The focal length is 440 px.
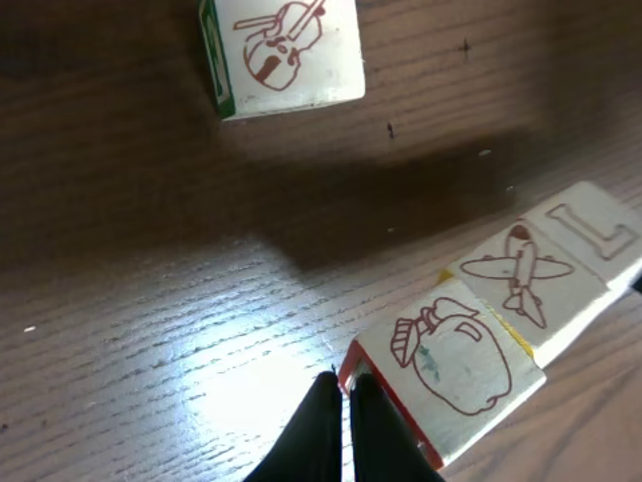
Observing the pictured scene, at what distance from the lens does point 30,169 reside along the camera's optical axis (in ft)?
0.35

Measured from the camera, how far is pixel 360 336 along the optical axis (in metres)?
0.09

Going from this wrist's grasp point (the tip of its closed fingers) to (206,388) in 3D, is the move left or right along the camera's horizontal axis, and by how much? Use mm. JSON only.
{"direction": "left", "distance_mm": 39}

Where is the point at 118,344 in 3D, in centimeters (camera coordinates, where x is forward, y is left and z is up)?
(12.2, 5.5, -2.8)

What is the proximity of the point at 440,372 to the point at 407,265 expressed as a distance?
0.216ft

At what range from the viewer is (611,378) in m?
0.20

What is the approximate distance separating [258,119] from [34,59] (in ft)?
0.17

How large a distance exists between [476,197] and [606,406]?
13.7cm

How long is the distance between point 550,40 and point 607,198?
67 millimetres

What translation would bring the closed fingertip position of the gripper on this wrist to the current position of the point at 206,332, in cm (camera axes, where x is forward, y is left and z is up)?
(3.4, 3.8, 0.7)

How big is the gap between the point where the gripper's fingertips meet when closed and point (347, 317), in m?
0.05

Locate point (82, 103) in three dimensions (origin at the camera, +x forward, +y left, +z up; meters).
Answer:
(0.108, 0.058, 0.033)

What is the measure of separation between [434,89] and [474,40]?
0.02 metres

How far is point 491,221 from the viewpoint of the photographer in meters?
0.16

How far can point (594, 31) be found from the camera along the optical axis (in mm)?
155

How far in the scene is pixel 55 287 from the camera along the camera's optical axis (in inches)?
4.50

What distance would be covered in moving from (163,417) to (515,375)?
0.10 metres

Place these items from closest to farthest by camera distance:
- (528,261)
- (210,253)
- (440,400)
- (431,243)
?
(440,400) < (528,261) < (210,253) < (431,243)

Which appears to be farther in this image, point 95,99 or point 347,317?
point 347,317

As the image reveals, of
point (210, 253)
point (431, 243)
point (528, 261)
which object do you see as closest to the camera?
point (528, 261)

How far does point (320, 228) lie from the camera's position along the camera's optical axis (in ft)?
0.44

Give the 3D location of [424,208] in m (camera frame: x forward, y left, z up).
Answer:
(0.146, -0.035, 0.011)

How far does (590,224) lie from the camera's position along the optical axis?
0.11 m

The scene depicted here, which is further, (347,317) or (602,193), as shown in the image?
(347,317)

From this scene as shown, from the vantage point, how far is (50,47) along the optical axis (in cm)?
10.4

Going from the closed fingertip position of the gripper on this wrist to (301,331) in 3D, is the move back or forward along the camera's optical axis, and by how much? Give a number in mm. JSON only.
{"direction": "forward", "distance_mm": 45}

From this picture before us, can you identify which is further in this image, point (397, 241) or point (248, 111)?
point (397, 241)
